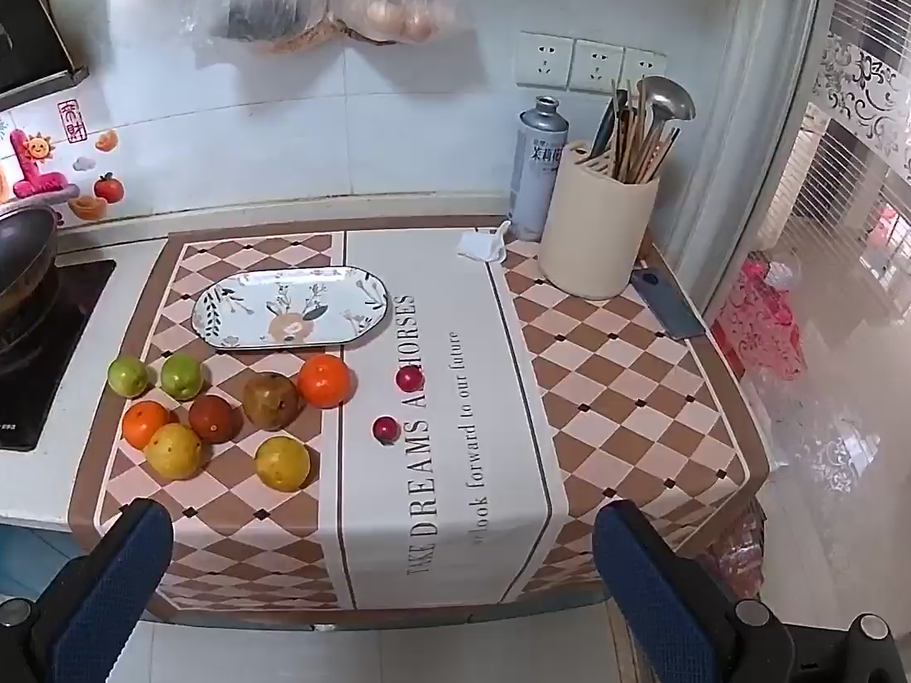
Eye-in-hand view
**Tapping the cream utensil holder at (597,220) on its right edge sends it which way, away from the centre or toward the centre of the image?**
toward the centre

**Sliding the camera sideways to centre the cream utensil holder at (597,220), which way should it move, left or right?**
right

